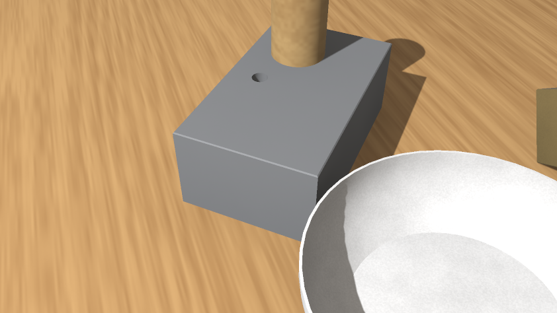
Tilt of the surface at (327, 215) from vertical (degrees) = 15
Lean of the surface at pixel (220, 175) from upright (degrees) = 0
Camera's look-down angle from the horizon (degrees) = 42
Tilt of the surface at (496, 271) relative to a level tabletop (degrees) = 0
